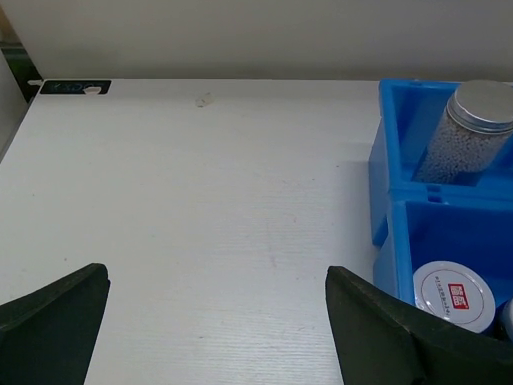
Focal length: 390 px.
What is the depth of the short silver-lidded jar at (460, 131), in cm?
33.0
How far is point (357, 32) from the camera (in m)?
0.543
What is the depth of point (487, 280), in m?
0.398
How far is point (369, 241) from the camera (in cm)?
43.6
